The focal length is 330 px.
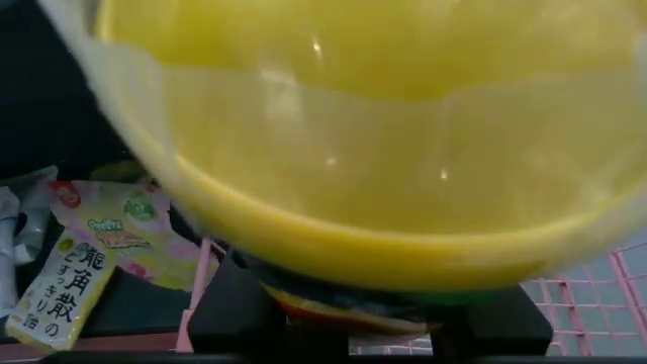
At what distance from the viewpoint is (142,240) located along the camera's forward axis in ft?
1.188

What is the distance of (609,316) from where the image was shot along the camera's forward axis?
0.346 meters

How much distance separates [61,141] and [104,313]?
0.947ft

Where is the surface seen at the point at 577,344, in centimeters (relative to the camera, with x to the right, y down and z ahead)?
(26.8, 16.9, 34.3)

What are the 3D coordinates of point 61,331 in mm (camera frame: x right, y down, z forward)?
(-354, 203, 449)

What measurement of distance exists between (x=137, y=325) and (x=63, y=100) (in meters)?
0.331

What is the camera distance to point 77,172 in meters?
0.613

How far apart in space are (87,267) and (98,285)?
0.039m

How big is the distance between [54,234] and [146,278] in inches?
9.91

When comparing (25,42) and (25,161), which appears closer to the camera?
(25,42)

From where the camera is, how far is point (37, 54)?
15.46 inches

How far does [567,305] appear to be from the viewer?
0.352 meters

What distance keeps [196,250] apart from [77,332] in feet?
0.793

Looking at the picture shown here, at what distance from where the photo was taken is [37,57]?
15.63 inches

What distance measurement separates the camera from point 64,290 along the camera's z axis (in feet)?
1.563

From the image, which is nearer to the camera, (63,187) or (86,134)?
(63,187)

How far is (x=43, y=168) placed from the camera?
60.2cm

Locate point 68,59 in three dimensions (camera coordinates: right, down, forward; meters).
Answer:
(-0.303, -0.148, 0.393)

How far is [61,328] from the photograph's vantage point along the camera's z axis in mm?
451

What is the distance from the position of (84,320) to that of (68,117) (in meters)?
0.294

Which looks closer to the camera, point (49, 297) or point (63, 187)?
point (63, 187)
